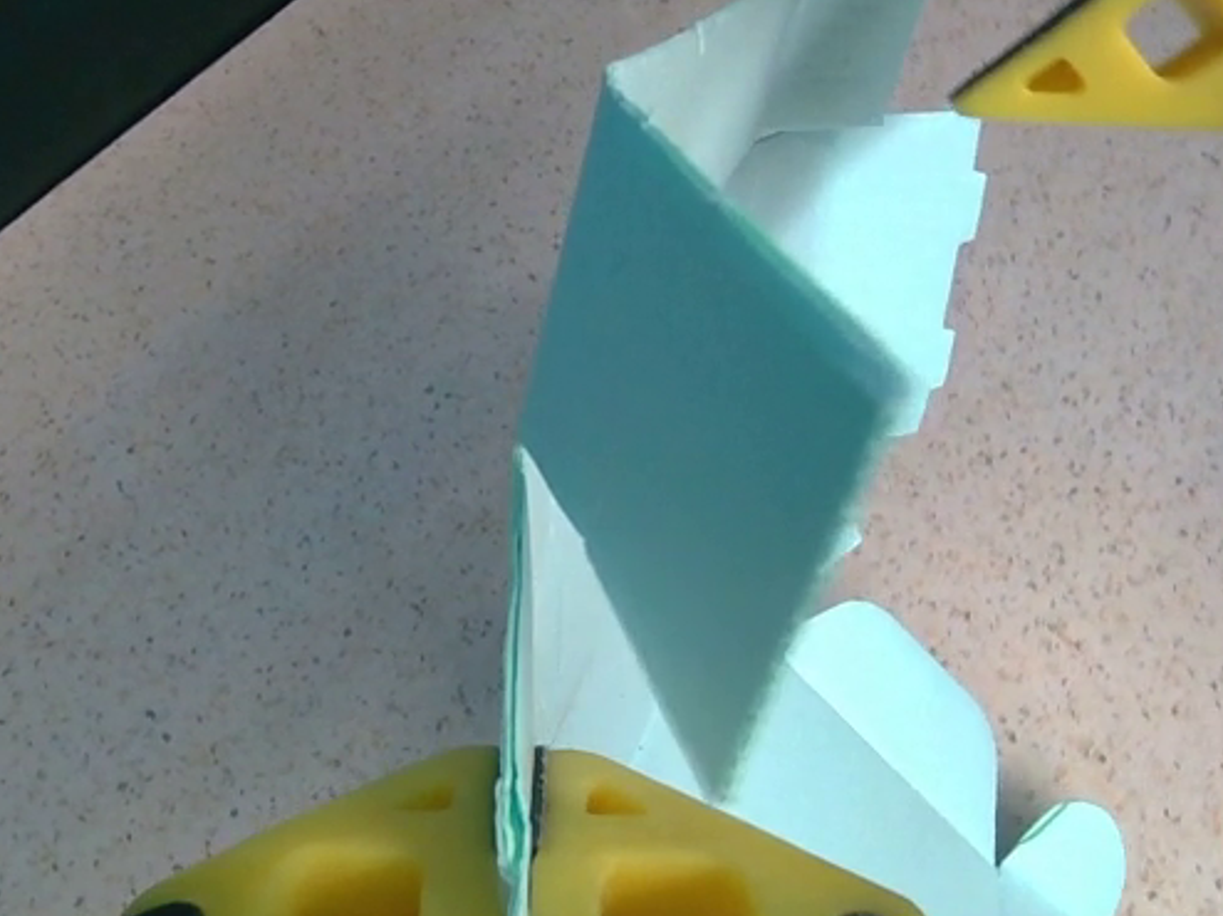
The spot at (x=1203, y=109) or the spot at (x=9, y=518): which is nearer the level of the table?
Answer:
spot at (x=9, y=518)
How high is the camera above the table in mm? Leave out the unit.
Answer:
343
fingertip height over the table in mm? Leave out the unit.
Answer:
245
